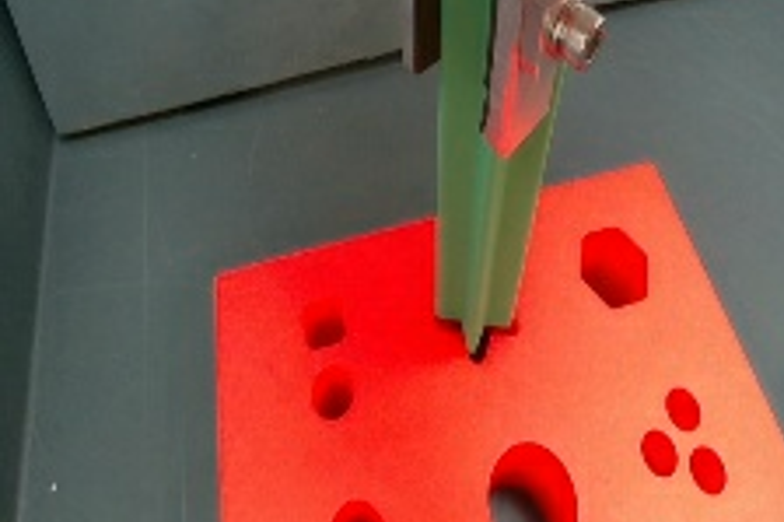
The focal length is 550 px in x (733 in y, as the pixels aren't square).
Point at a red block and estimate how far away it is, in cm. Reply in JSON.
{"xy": [666, 485], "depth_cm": 22.1}
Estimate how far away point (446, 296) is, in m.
0.229
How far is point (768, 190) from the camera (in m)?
0.359
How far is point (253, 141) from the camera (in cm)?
35.5
